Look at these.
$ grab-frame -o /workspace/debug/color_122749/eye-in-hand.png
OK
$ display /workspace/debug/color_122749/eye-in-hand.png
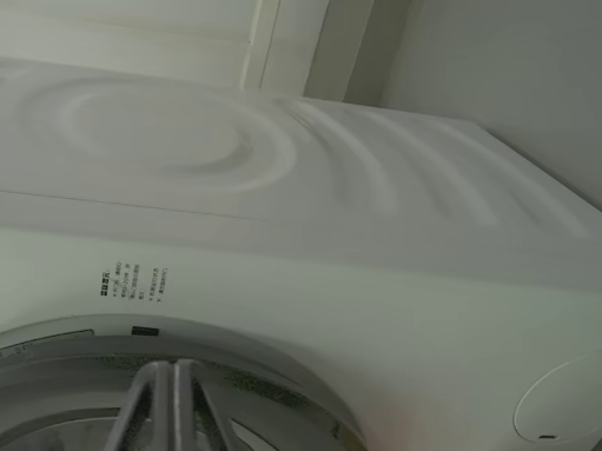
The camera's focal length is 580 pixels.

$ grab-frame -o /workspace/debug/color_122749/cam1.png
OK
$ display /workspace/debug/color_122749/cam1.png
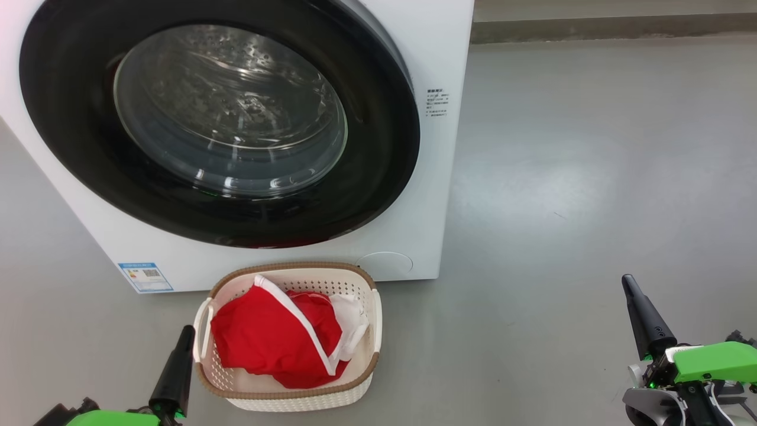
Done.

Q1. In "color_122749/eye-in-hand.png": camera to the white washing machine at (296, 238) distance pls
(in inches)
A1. Roughly 17.5 inches from the viewpoint.

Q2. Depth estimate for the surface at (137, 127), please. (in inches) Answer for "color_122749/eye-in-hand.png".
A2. 22.5 inches, roughly.

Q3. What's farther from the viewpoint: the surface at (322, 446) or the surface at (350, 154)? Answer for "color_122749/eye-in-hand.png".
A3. The surface at (350, 154) lies farther out.

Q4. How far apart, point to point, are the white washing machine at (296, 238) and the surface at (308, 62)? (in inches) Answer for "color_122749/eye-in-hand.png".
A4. 37.8 inches or so.

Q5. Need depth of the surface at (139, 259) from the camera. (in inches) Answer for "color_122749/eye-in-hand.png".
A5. The surface at (139, 259) sits about 15.5 inches away.

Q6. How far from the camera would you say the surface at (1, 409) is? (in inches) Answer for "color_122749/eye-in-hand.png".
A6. Around 15.0 inches.

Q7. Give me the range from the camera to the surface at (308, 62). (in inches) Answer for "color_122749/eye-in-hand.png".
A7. Around 52.5 inches.

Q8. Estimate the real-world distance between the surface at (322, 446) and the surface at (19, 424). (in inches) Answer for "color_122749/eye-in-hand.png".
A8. That's roughly 9.4 inches.

